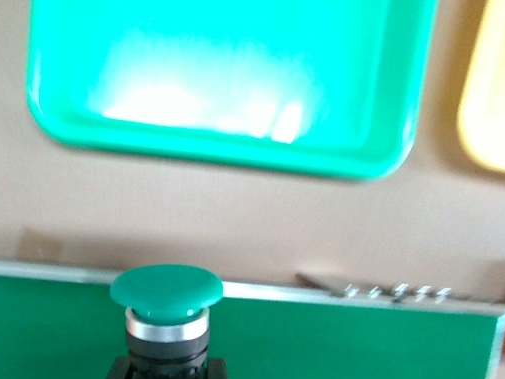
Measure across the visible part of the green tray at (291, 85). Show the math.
True span ≈ 25.5 cm
Edge pixels: (27, 89), (420, 89)
Apparent span = 420 - 27 = 393 px
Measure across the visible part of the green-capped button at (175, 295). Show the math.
True span ≈ 3.9 cm
Edge pixels: (110, 295), (222, 295)
Apparent span = 222 - 110 = 112 px
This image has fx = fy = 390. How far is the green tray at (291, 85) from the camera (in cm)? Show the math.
Depth = focal length × true span / apparent span = 390 × 25.5 / 393 = 25.3 cm
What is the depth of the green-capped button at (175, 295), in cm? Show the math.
Depth = focal length × true span / apparent span = 390 × 3.9 / 112 = 13.6 cm
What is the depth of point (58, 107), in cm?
24.5
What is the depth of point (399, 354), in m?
0.232
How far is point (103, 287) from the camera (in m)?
0.207
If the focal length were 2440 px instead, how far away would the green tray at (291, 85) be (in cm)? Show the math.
Depth = focal length × true span / apparent span = 2440 × 25.5 / 393 = 158.3 cm
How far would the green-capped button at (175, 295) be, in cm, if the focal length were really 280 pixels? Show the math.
Depth = focal length × true span / apparent span = 280 × 3.9 / 112 = 9.8 cm
